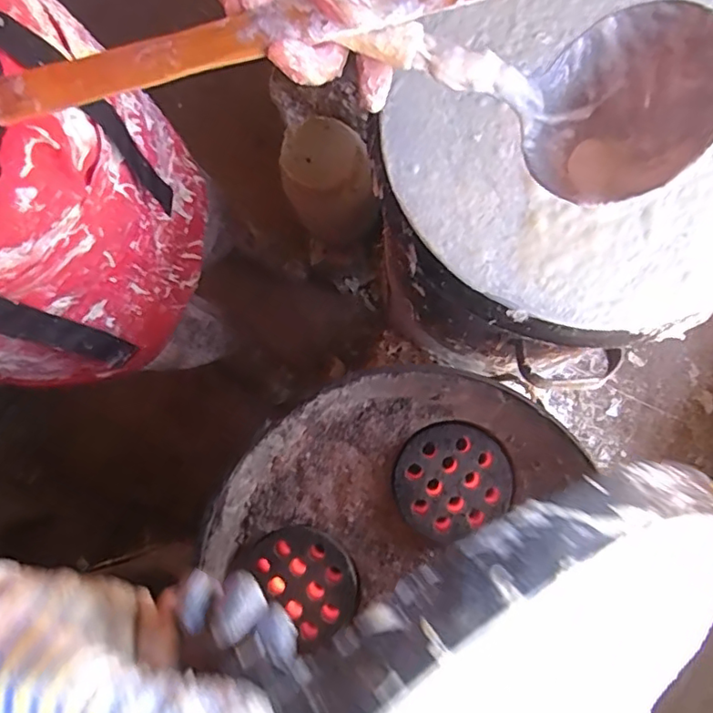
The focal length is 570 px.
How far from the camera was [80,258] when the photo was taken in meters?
0.501

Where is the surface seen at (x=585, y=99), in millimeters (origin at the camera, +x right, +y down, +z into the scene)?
(118, -132, 292)

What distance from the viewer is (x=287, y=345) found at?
4.215ft

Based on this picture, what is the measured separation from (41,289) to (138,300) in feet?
0.595

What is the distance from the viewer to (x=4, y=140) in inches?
15.05

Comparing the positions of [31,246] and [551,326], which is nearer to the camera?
[31,246]

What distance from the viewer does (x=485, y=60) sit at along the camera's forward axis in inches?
10.96

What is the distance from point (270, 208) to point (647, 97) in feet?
4.463

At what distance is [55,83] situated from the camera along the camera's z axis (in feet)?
0.886

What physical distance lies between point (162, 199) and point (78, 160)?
17.7cm

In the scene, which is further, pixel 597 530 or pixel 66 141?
pixel 66 141

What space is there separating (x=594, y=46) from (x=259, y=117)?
4.304 feet

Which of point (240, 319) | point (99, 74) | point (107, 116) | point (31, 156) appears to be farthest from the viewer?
point (240, 319)

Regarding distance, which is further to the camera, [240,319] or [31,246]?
[240,319]

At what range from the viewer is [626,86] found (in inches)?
11.15

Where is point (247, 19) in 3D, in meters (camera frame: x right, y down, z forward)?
(-0.052, -0.160, 0.271)

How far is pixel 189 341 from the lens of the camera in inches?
37.13

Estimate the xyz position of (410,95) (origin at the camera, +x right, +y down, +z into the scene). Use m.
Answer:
(0.050, -0.240, 0.521)

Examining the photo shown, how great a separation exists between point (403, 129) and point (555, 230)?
16.4cm

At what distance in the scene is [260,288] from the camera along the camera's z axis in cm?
129.4

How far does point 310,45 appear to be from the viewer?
0.886ft

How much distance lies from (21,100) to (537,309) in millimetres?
389

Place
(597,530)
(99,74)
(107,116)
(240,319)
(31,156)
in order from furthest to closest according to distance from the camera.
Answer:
(240,319)
(107,116)
(31,156)
(99,74)
(597,530)
